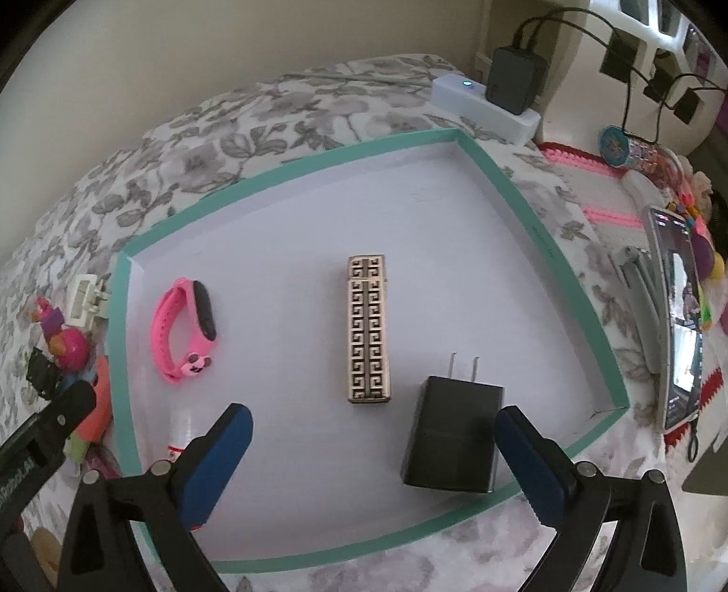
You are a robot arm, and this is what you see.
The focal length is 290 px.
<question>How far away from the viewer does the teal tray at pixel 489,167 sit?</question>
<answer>around 185 mm</answer>
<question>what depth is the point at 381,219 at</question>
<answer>around 195 mm</answer>
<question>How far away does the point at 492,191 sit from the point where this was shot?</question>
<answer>around 192 mm</answer>
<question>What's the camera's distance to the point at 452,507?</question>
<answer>around 117 mm</answer>
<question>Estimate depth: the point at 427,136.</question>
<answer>around 198 mm</answer>
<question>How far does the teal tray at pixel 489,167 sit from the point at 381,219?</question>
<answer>around 91 mm</answer>
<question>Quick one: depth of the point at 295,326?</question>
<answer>around 167 mm</answer>
